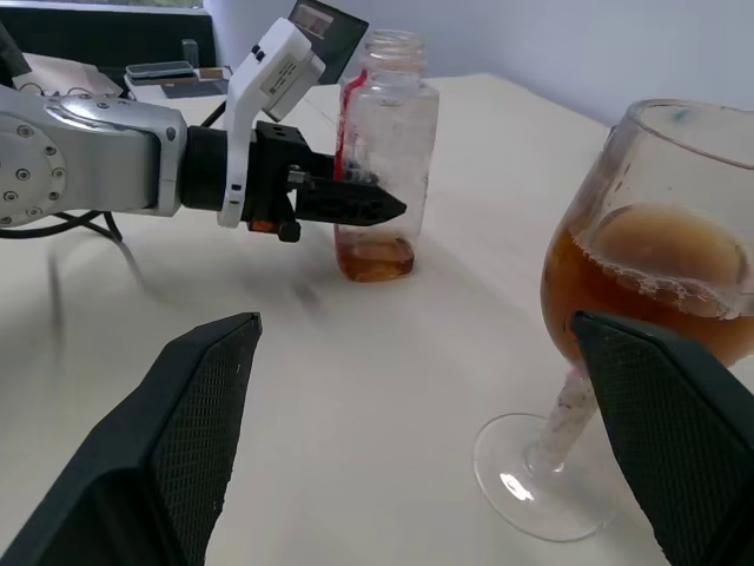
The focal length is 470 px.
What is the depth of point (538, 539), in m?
0.217
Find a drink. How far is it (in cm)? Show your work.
Location: (372, 256)
Endpoints: (337, 255), (412, 255)
Apparent size = 412 - 337 = 75 px
Actual size ~ 5.7 cm
Depth = focal length * actual size / apparent size = 470 * 5.7 / 75 = 35.7 cm
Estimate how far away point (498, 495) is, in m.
0.231
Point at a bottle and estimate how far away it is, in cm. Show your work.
Location: (389, 106)
Endpoints: (372, 281), (397, 31)
Apparent size = sqrt((397 - 372)**2 + (281 - 31)**2) = 251 px
Actual size ~ 16.9 cm
Depth = focal length * actual size / apparent size = 470 * 16.9 / 251 = 31.6 cm
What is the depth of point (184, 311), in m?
0.313
